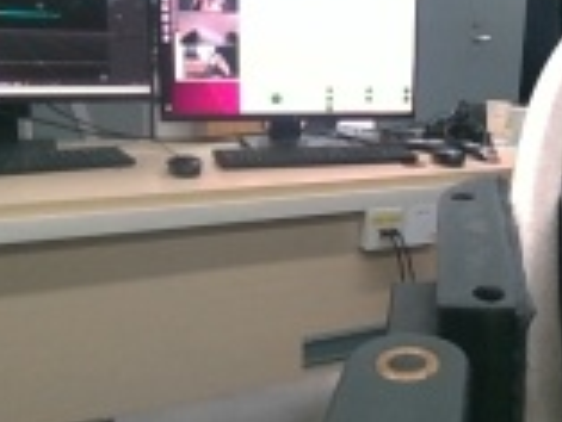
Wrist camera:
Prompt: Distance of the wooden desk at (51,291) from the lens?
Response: 4.6 feet

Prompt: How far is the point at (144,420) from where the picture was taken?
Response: 7.0 feet

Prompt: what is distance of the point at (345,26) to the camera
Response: 6.0 feet

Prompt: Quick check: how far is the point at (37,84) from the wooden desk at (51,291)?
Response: 1.6 feet

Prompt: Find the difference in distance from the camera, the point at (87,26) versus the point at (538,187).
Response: 5.2 feet

